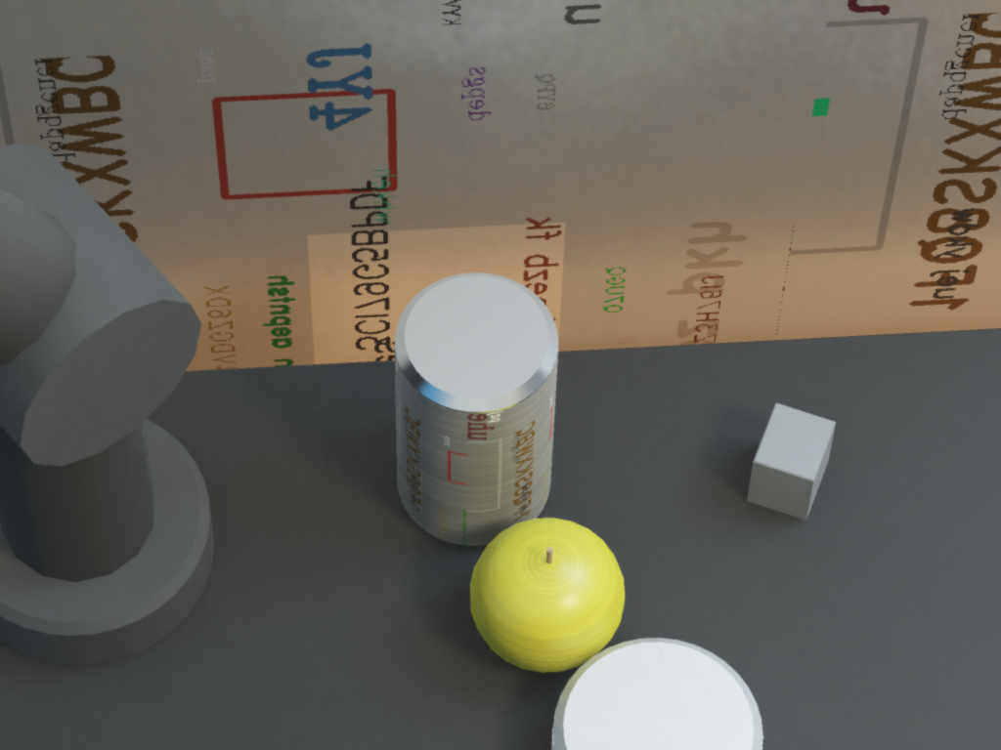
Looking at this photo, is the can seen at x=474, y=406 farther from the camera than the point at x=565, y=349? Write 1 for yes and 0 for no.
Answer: 0
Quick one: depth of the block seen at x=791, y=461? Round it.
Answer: Approx. 1.5 metres.
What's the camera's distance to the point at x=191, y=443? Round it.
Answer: Approx. 1.5 metres.
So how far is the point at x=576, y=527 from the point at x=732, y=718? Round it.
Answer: Approx. 0.1 metres.
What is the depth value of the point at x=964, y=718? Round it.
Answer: Approx. 1.5 metres.
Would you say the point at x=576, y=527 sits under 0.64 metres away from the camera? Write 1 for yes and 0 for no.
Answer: 0
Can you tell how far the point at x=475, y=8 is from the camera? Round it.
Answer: Approx. 1.4 metres.
